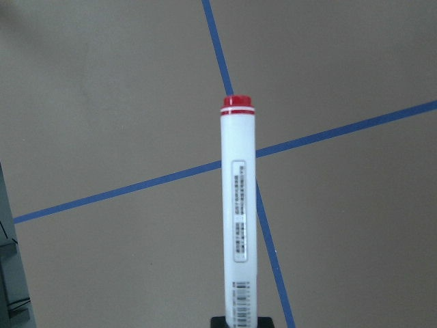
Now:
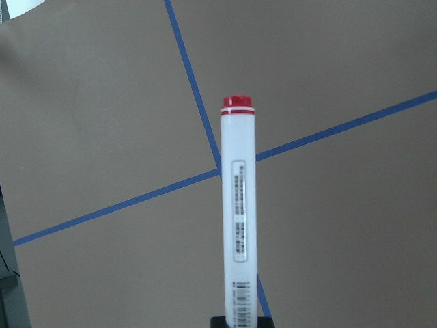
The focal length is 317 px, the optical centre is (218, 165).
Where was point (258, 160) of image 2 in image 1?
[289, 148]
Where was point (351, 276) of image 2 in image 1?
[384, 283]
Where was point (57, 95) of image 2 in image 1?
[63, 60]
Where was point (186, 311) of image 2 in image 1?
[198, 306]
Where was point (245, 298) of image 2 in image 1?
moved
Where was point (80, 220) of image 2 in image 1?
[85, 201]
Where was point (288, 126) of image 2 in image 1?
[326, 111]
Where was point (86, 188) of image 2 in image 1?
[93, 166]
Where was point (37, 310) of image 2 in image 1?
[37, 292]
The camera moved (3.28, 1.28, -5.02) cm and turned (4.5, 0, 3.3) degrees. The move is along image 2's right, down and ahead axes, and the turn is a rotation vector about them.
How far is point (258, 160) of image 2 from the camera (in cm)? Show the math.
Same point in image 1: (289, 148)
Lens distortion: small
Corrected for the turn = (289, 148) rotated by (-4.5, 0, -3.3) degrees = (289, 169)
Shift in x = 289 - 258 = 31 px
Pixels from centre = 289 - 218 = 71 px
Depth = (focal length · move right - pixels from centre · move ahead) / shift = (317 · 3.28 - 71 · (-5.02)) / 31 = (1039.76 - (-356.42)) / 31 = 1396.18 / 31 = 45.0 cm
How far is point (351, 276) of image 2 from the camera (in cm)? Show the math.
Same point in image 1: (384, 283)
Lens distortion: small
Corrected for the turn = (384, 283) rotated by (-4.5, 0, -3.3) degrees = (397, 302)
Shift in x = 397 - 351 = 46 px
Pixels from centre = 397 - 218 = 179 px
Depth = (focal length · move right - pixels from centre · move ahead) / shift = (317 · 3.28 - 179 · (-5.02)) / 46 = (1039.76 - (-898.58)) / 46 = 1938.34 / 46 = 42.1 cm
